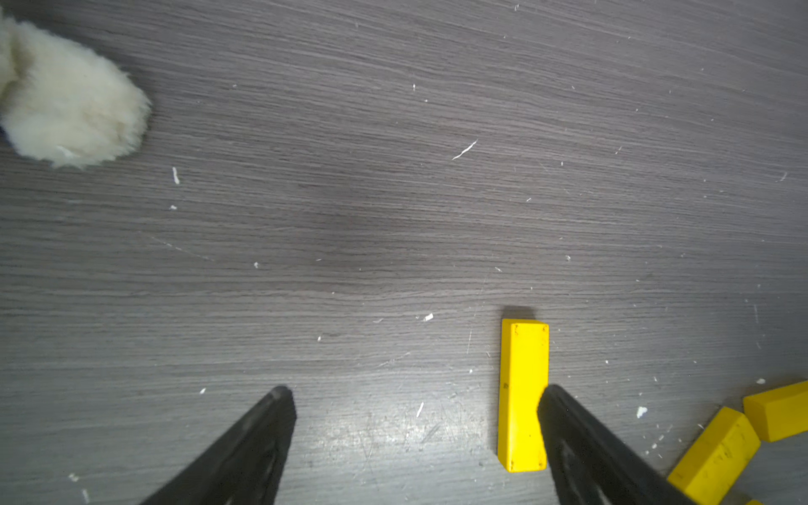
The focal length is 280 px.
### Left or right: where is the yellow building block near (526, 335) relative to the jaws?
right

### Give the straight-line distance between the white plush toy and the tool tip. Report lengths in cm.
about 20.8 cm

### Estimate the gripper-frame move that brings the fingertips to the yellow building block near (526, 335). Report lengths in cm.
right 8.0 cm, down 5.0 cm, forward 8.3 cm

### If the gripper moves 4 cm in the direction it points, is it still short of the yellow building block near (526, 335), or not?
yes

